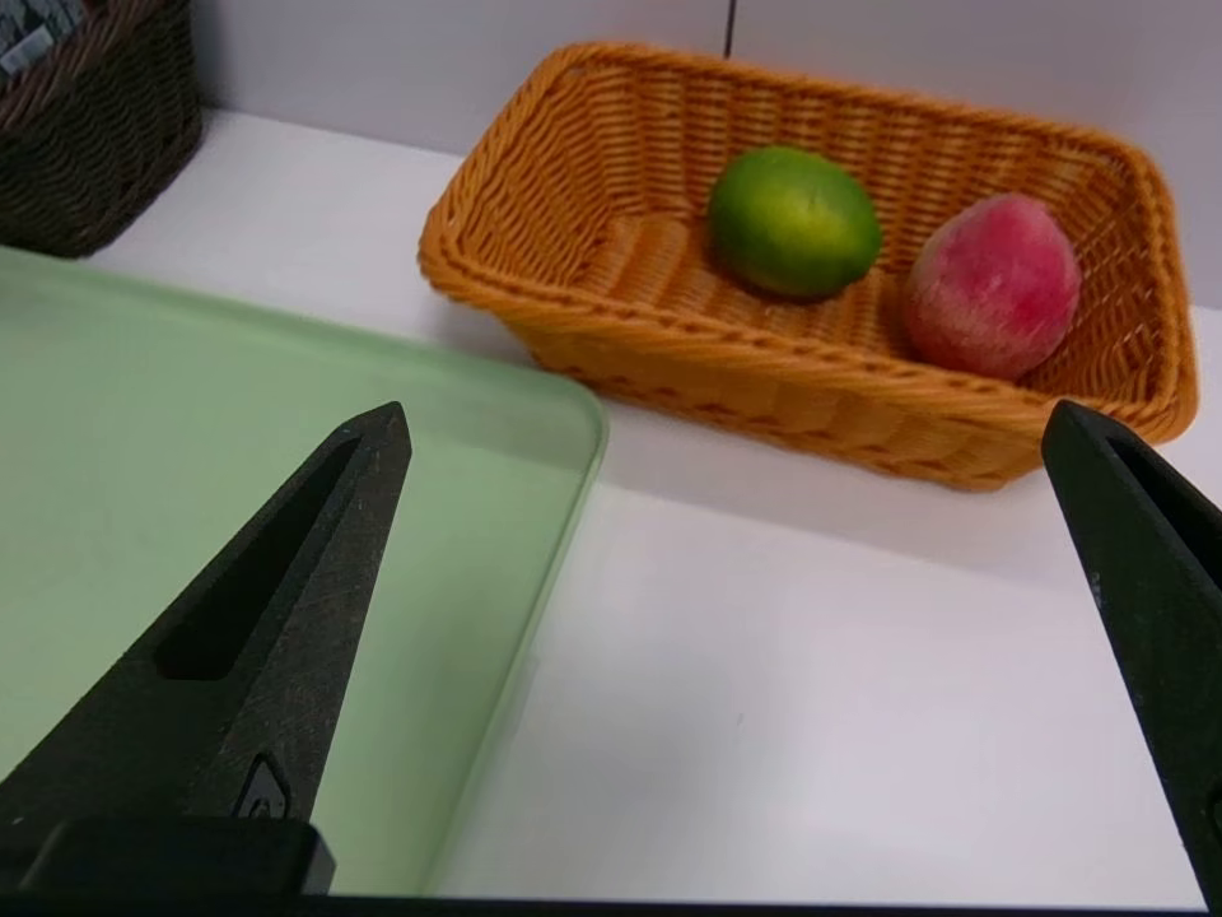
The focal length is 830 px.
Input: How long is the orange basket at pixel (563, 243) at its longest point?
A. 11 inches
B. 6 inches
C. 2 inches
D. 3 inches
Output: A
